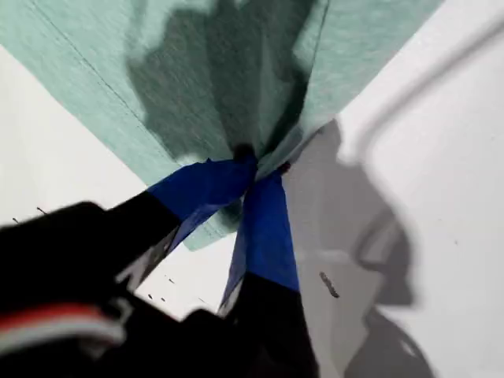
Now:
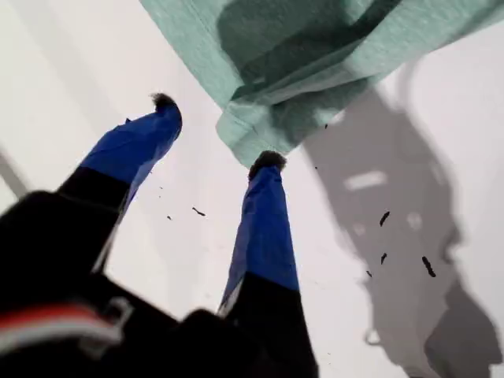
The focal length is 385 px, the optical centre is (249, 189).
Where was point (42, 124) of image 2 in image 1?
out of view
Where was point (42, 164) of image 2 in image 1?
out of view
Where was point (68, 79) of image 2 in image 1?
out of view
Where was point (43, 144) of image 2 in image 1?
out of view
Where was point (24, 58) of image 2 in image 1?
out of view
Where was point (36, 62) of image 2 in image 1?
out of view
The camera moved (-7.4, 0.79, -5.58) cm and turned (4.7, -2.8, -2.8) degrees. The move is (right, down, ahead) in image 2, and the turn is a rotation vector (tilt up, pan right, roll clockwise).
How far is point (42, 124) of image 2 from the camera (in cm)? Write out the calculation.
Match in image 1: out of view, so can't triangulate
Depth ~ 29.5 cm
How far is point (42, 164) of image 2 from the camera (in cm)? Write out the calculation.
Match in image 1: out of view, so can't triangulate
Depth ~ 32.5 cm
